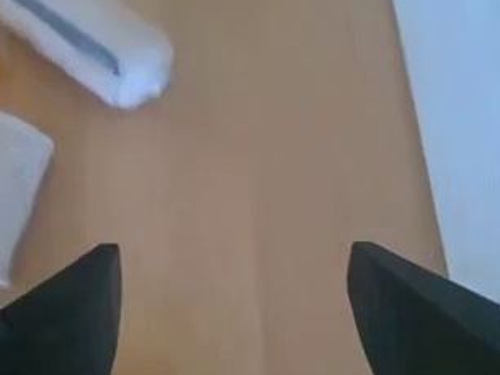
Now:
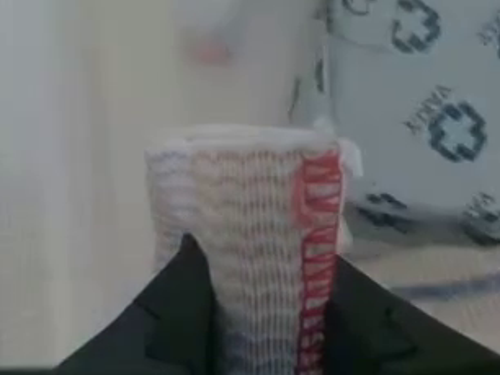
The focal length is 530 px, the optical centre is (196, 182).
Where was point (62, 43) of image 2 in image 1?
[400, 58]
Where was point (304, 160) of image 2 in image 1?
moved
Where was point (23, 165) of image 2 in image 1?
[378, 149]
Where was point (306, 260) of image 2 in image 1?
moved
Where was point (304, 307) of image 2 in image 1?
on the gripper
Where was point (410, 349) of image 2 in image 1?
on the gripper
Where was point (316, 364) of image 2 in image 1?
on the gripper
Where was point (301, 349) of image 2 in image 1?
on the gripper
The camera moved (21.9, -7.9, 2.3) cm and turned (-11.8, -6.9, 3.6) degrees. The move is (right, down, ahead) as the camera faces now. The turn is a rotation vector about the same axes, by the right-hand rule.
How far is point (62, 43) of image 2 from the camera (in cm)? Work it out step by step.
Match in image 1: (400, 58)
Lens distortion: small
Corrected for the turn = (400, 58) rotated by (11.8, 6.9, -3.6) degrees = (484, -93)
Parallax in x = 484 - 62 = 422 px
Pixels from centre = 484 - 196 = 288 px
Depth = (focal length × move right - pixels from centre × move ahead) / parallax = (530 × 21.9 - 288 × 2.3) / 422 = (11607 - 662.4) / 422 = 10944.6 / 422 = 25.9 cm
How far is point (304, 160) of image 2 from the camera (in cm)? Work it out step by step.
Match in image 1: it moved, so can't triangulate
Depth ≈ 8.0 cm
